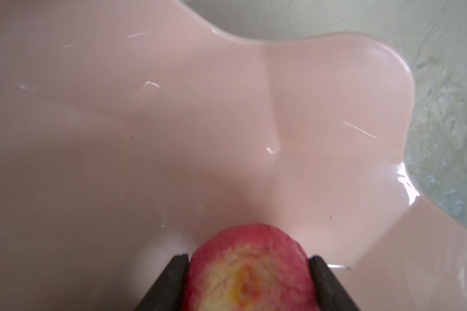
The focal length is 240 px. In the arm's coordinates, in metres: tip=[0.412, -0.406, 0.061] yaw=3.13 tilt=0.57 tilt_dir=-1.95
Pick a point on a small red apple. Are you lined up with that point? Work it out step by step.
Small red apple: pixel (248, 300)
Going straight down, the gripper lands at: (245, 271)
Error right in the image ~ -0.004 m
Error up in the image ~ 0.001 m
Image right, in the arm's axes = (cos(yaw), sin(yaw)) = (cos(3.13), sin(3.13)) = (-1.000, 0.012)
Image up, in the arm's axes = (-sin(yaw), cos(yaw)) = (-0.012, -1.000)
Move = error right * image right + error up * image up = -0.004 * (-1.000, 0.012) + 0.001 * (-0.012, -1.000) = (0.004, -0.001) m
Goal = tip + move = (0.412, -0.406) + (0.004, -0.001) = (0.416, -0.407) m
Length of the move = sqrt(0.004**2 + (-0.001)**2) = 0.004 m
Lined up (within 0.02 m)? 0.004 < 0.02, so yes
